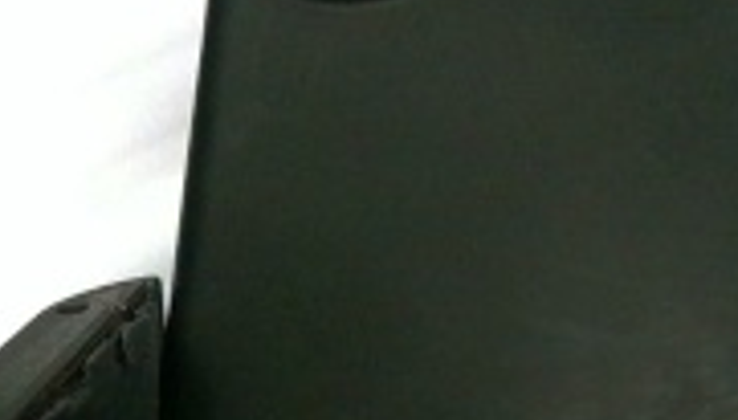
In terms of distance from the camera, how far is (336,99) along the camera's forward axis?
96mm

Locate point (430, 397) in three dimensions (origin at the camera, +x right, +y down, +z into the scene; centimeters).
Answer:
(0.6, 1.8, 8.3)

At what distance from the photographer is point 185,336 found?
0.09 m

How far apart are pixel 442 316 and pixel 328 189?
18 mm

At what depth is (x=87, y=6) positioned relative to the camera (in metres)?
0.22

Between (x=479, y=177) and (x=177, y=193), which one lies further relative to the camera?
(x=177, y=193)

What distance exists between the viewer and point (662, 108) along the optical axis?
9.3 centimetres

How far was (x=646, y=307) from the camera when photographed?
0.08 meters

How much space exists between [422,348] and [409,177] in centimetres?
1.8

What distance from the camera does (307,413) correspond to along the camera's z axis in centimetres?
8.4

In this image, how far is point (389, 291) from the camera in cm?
8.7

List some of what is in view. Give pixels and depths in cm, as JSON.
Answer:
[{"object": "black case", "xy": [511, 320], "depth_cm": 8.5}]

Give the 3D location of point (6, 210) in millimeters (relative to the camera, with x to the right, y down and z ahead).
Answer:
(-75, 0, 189)

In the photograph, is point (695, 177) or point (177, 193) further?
point (177, 193)

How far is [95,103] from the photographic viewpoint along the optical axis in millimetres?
205

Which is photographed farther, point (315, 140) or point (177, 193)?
point (177, 193)

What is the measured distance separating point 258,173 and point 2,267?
108 mm

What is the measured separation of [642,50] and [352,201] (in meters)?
0.04
